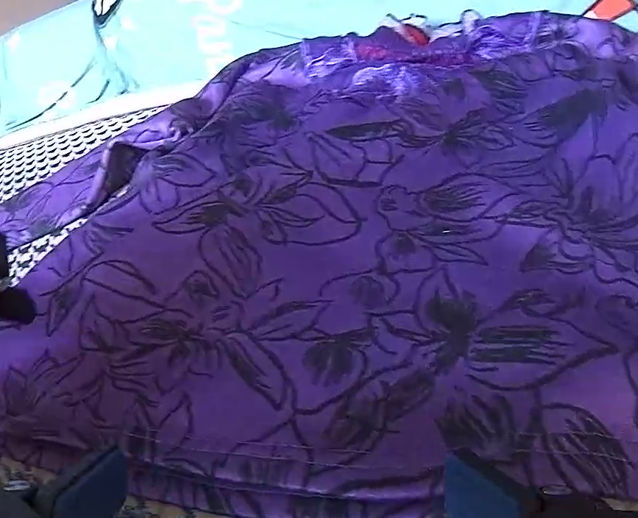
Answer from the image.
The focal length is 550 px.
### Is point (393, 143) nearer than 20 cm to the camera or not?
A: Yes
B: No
B

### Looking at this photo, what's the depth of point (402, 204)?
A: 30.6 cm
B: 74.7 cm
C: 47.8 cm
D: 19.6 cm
A

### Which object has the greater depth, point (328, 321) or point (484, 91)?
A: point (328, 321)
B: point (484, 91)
B

